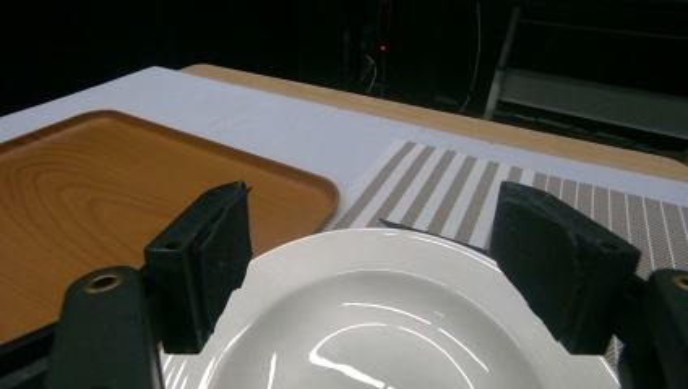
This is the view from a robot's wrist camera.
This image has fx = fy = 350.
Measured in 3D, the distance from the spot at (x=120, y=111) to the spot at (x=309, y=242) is 0.370 m.
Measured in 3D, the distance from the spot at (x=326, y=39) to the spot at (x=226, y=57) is 0.544 m.
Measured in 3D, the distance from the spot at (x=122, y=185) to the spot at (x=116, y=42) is 0.819 m.
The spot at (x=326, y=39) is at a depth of 1.593 m.
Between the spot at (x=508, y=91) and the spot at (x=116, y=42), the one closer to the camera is the spot at (x=116, y=42).
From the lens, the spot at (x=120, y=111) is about 0.449 m away.
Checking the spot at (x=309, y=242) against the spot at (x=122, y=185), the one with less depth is the spot at (x=309, y=242).
